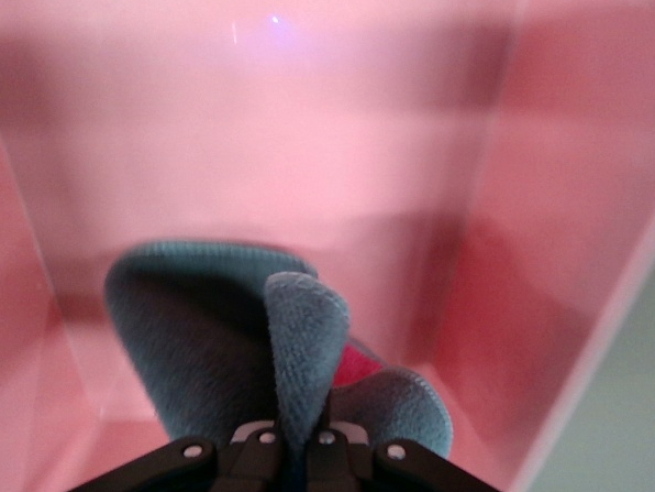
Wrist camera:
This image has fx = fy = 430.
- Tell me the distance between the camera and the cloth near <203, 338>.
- About 18.2 centimeters
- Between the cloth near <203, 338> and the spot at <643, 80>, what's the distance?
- About 18.0 centimeters
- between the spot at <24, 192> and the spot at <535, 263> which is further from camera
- The spot at <24, 192>
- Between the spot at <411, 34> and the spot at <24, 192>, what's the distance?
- About 18.5 centimeters
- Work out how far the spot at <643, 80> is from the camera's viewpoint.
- About 12.2 centimeters
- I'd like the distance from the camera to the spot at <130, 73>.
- About 17.5 centimeters
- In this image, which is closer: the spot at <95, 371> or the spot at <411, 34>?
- The spot at <411, 34>
